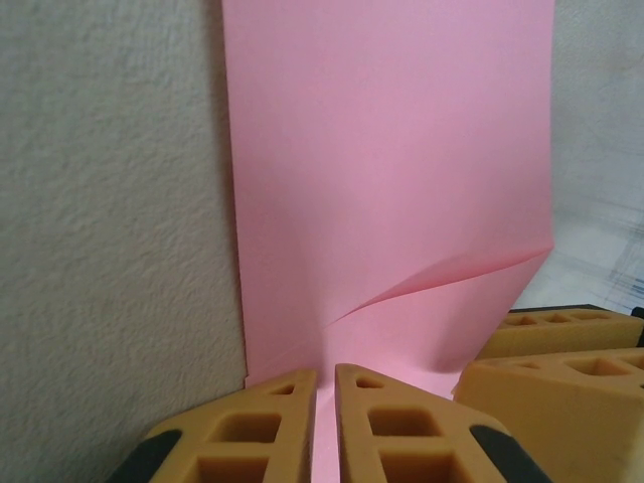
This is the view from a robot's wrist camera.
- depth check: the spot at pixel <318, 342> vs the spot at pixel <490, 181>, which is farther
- The spot at pixel <490, 181>
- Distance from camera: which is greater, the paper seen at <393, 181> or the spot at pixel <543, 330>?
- The spot at pixel <543, 330>
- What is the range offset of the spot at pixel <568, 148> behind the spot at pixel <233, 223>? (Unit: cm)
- About 9.4 cm
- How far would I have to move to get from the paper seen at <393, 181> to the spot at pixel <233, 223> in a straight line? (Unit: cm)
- About 4.0 cm
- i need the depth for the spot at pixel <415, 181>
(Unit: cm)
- About 9.2 cm
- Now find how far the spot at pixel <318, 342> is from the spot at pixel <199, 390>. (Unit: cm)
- About 2.8 cm
